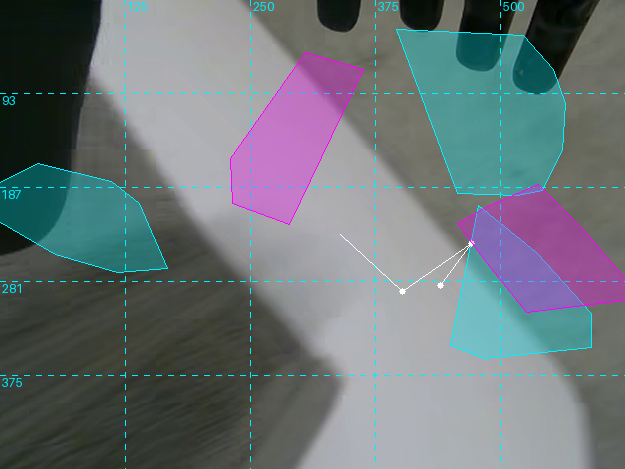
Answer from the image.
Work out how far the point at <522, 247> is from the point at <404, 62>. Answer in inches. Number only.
9.6
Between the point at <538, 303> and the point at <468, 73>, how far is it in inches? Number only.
10.5
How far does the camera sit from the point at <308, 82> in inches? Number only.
23.9
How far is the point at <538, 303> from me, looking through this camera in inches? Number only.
23.0
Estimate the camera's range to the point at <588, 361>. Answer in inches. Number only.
22.9
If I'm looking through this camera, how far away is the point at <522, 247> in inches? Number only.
22.6
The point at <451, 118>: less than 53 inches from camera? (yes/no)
yes
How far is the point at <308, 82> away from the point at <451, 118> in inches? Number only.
6.7
